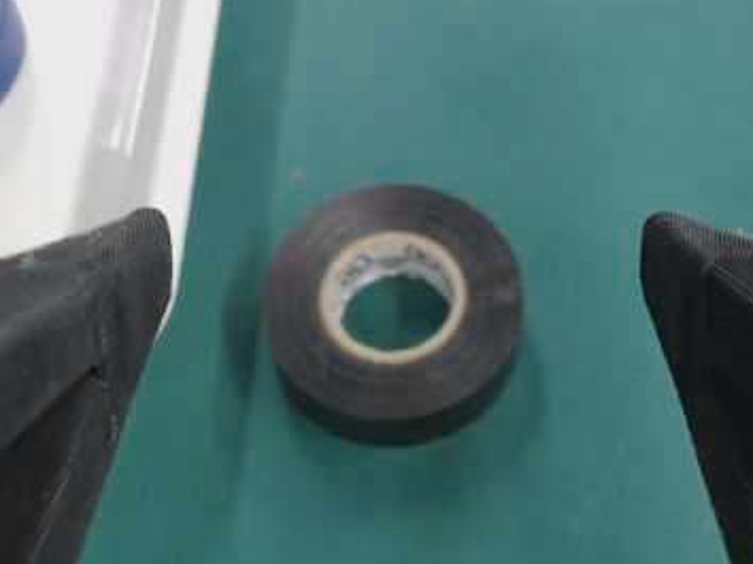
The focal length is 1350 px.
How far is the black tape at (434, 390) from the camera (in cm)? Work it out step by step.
True size ≈ 6.4 cm
Edge pixels: (269, 330), (523, 299)
Size in the image = √((523 - 269)² + (330 - 299)²) = 256 px
Distance = focal length × true size / size in the image = 1350 × 6.4 / 256 = 33.8 cm
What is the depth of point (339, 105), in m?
0.399
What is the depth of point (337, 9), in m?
0.417
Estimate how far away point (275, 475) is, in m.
0.340
